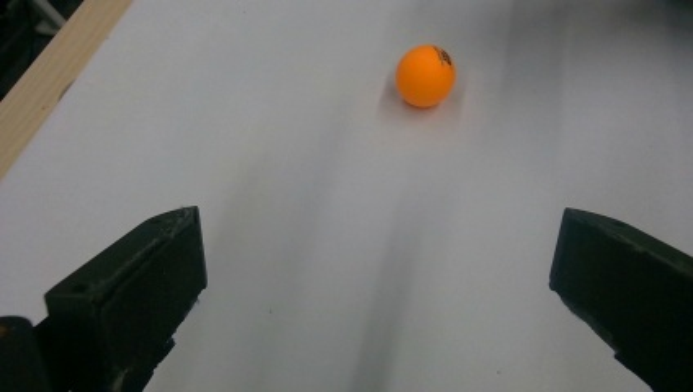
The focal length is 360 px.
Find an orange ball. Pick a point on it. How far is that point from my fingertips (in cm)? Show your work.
Where the fingertips would meet: at (376, 219), depth ≈ 11.4 cm
Orange ball: at (424, 77), depth ≈ 22.7 cm
Forward = object depth − fingertip depth = 22.7 − 11.4 = 11.3 cm
Right of the fingertips ≈ 4.0 cm
Down from the fingertips ≈ -8.4 cm
Distance = √(forward² + right² + down²) = √(11.3² + 4.0² + (-8.4)²) = 14.6 cm
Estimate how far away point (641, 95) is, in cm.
23.9
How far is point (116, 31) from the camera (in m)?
0.349
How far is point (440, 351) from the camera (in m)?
0.190
